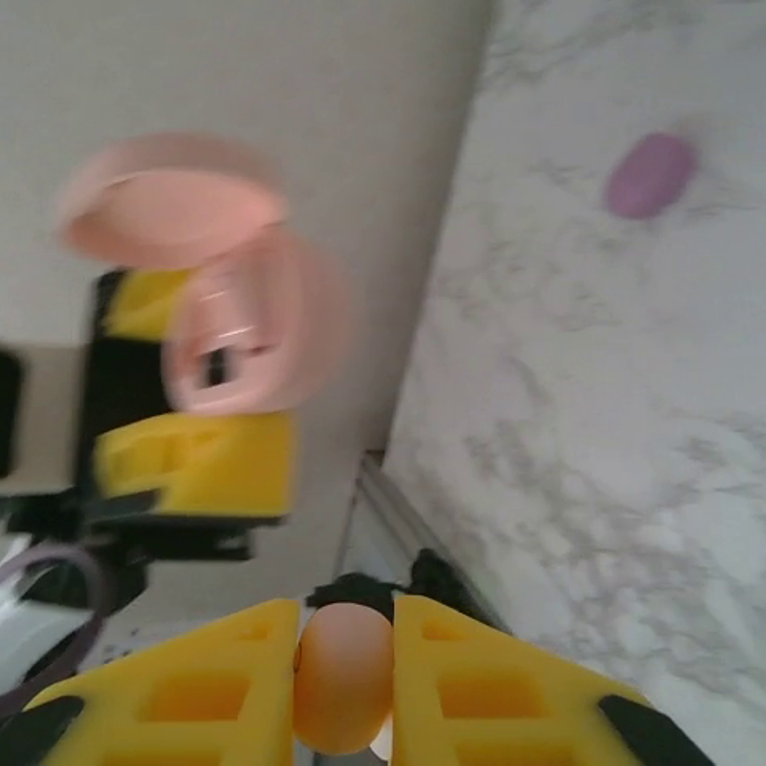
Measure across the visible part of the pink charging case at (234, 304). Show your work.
Real span ≈ 6.1 cm
Edges: (126, 141), (300, 403)
Span in pixels = √((300 − 126)² + (403 − 141)²) = 315 px
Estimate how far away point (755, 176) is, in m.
0.357
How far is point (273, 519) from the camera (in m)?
0.157
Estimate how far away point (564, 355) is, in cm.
49.8
